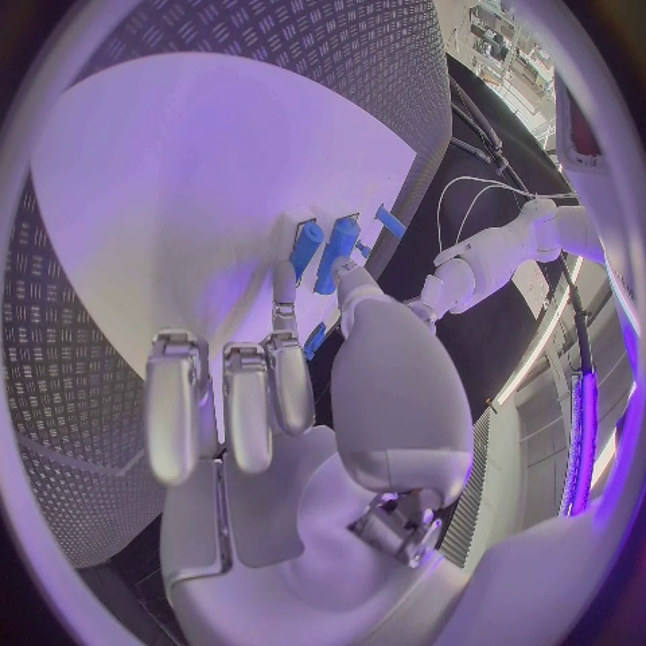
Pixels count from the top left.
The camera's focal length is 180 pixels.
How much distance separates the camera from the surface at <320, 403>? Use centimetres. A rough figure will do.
99 centimetres.
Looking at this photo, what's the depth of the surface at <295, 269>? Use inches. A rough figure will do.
5 inches.
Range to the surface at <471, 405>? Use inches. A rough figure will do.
32 inches.
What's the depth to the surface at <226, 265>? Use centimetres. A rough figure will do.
9 centimetres.
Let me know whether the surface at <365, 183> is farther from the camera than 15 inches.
No.
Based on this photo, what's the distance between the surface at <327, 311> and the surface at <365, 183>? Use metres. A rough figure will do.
0.21 metres.
